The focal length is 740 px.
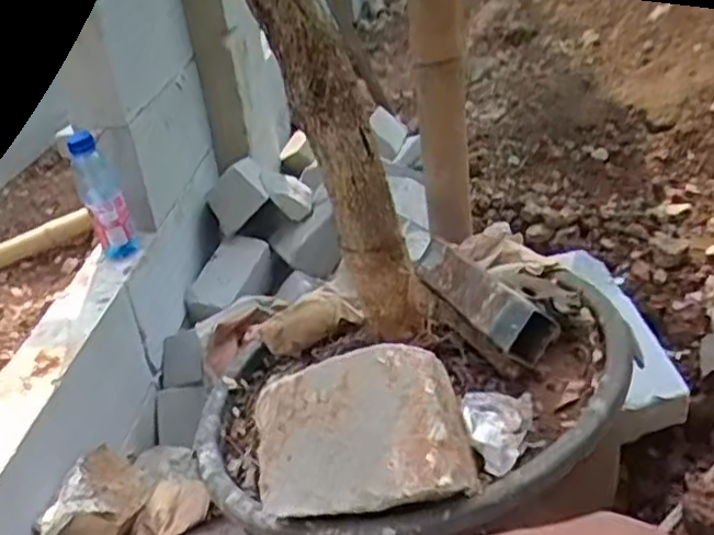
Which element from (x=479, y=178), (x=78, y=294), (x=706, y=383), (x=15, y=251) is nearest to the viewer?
(x=706, y=383)

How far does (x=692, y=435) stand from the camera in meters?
1.043

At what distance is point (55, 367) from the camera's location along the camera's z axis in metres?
1.066

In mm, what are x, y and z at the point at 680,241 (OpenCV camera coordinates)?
(555, -44, 1278)

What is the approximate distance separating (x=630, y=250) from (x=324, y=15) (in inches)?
29.73

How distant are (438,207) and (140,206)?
0.566 meters

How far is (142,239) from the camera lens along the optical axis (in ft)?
4.626

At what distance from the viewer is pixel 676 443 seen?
1.041m

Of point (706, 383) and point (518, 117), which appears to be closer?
point (706, 383)

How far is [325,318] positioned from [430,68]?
0.457 meters

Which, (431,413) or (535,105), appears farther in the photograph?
(535,105)

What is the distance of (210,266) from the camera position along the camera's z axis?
169.2cm

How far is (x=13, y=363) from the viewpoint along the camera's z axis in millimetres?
1095

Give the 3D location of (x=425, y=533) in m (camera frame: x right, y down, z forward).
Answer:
(0.064, 0.251, 0.704)

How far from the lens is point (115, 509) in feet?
3.257

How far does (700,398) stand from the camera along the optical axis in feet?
3.430

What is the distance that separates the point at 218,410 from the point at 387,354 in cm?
33.4

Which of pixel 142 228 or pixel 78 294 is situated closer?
pixel 78 294

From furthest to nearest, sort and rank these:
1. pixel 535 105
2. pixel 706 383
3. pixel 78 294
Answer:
pixel 535 105 > pixel 78 294 > pixel 706 383

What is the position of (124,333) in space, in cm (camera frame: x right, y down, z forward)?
(-39.9, 11.4, 127.9)

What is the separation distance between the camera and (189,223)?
5.433 feet

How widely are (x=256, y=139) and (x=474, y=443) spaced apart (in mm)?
1433

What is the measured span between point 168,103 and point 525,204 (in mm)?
805
